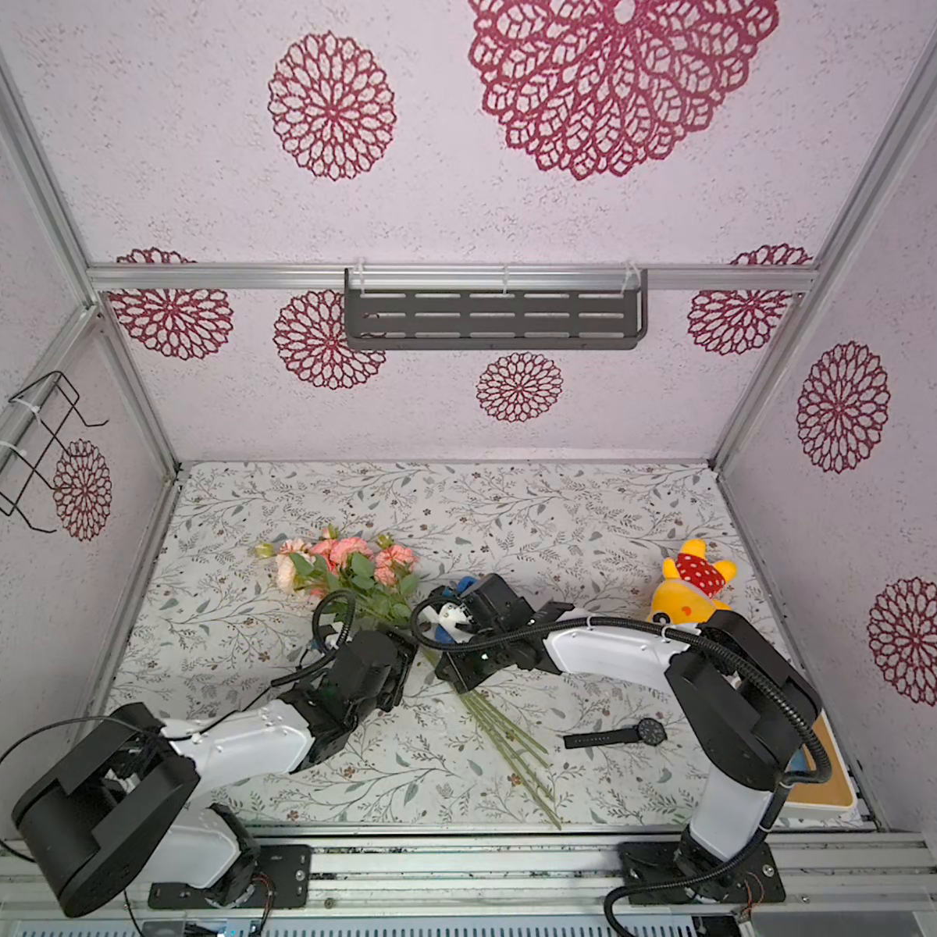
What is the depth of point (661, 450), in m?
1.269
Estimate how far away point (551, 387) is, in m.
1.152
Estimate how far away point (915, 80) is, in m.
0.754
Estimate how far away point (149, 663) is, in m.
0.949
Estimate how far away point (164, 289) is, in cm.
97.6
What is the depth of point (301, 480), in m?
1.213
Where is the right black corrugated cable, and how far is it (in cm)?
(682, 630), 54.3 cm
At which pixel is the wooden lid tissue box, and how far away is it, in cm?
(834, 798), 76.5 cm
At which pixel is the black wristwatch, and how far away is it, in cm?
(653, 732), 87.1 cm
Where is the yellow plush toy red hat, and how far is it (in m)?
(692, 586), 0.964 m
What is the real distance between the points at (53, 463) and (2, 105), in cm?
47.3
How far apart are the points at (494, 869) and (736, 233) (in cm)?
100.8
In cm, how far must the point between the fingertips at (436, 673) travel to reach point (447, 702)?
4.8
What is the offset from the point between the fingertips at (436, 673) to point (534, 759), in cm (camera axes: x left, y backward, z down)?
-13.8, 7.4, 10.4
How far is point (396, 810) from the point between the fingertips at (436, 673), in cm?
20.1
